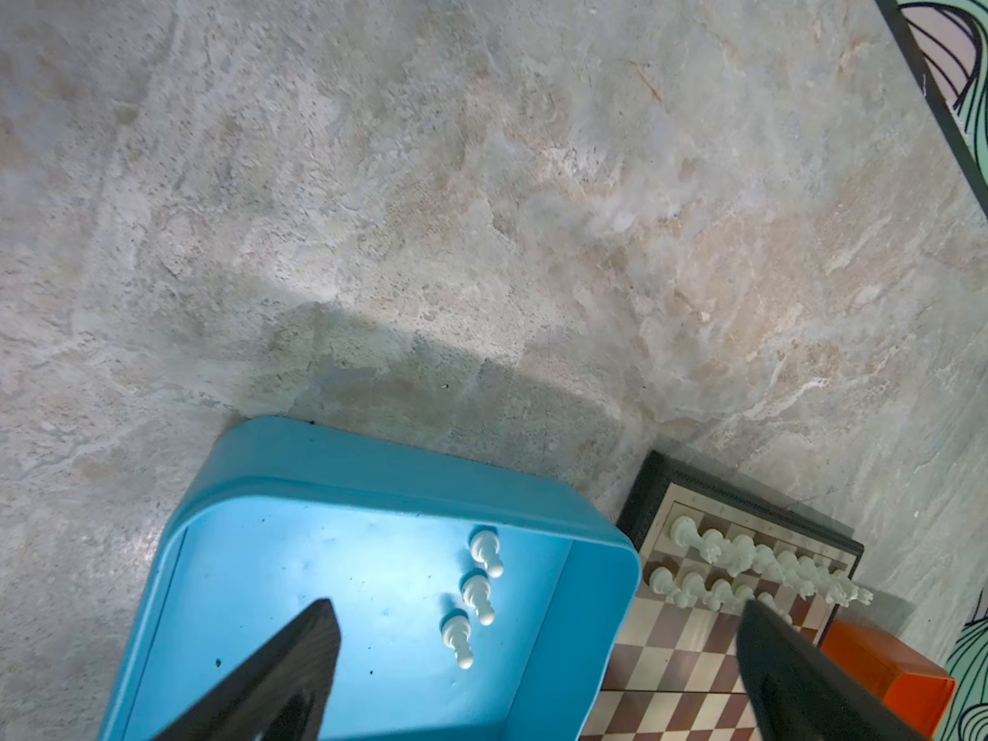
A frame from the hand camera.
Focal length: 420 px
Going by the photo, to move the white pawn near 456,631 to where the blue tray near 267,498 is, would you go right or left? left
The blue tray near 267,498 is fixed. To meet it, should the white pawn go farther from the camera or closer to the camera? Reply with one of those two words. closer
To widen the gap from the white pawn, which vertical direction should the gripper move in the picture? up
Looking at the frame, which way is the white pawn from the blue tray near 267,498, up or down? down
